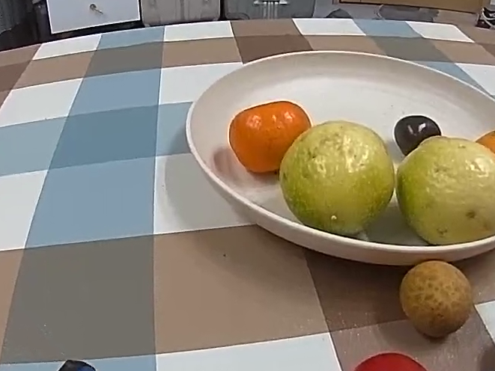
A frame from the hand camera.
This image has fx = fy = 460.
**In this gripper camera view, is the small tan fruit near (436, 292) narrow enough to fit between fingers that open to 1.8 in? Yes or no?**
Yes.

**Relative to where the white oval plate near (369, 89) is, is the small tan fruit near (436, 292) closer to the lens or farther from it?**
closer

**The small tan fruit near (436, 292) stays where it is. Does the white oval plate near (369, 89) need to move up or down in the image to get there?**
down

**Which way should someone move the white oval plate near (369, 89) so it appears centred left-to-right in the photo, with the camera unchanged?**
left

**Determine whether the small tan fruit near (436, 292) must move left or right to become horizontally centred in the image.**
left

